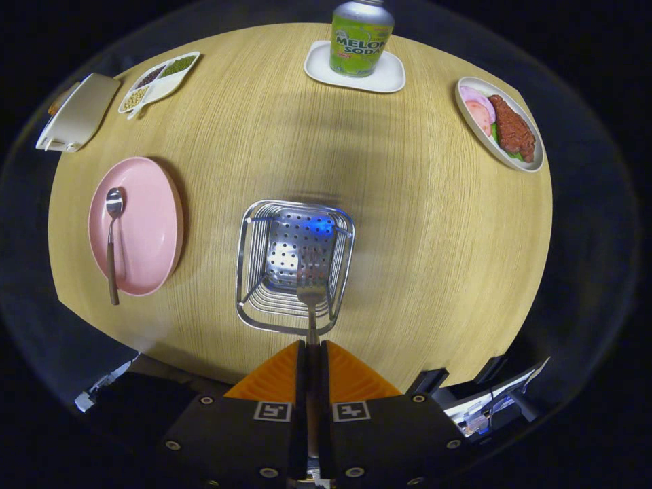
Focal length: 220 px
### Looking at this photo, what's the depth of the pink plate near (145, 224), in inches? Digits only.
8.9

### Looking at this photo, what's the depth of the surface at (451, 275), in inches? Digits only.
9.8

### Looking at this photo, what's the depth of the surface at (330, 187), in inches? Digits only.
9.2

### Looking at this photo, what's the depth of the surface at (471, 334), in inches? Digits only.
10.6

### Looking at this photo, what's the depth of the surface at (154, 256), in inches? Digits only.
9.2

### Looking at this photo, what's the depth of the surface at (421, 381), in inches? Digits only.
10.6

